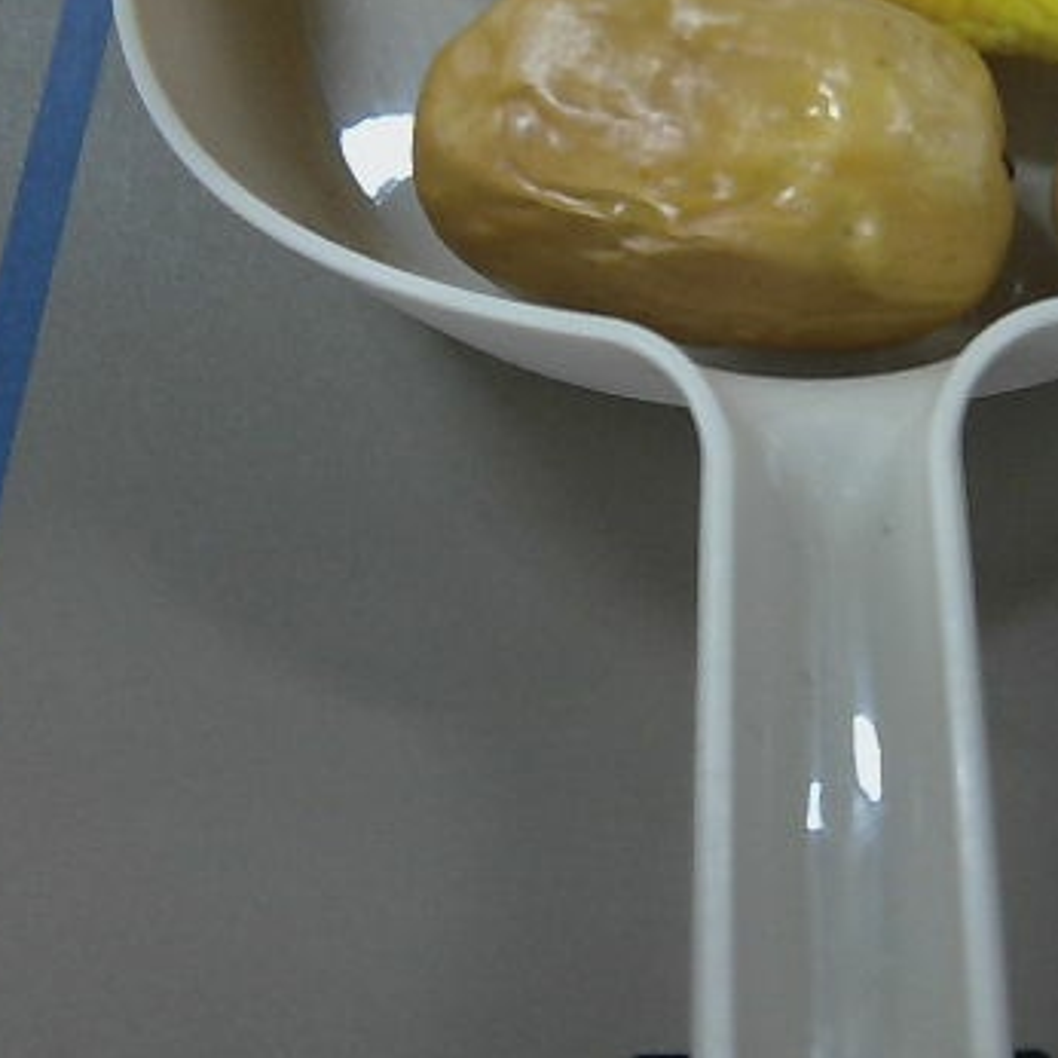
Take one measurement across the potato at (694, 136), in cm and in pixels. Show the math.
True size: about 8.6 cm
Edges: (434, 61), (1010, 229)
Size in the image = sqrt((1010 - 434)^2 + (229 - 61)^2) = 600 px
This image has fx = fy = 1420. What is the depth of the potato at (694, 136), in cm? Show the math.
Distance = focal length * true size / size in the image = 1420 * 8.6 / 600 = 20.4 cm
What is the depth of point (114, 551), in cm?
23.8
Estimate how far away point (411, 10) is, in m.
0.252
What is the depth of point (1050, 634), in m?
0.227
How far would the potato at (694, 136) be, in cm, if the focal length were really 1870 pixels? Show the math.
Distance = focal length * true size / size in the image = 1870 * 8.6 / 600 = 26.8 cm
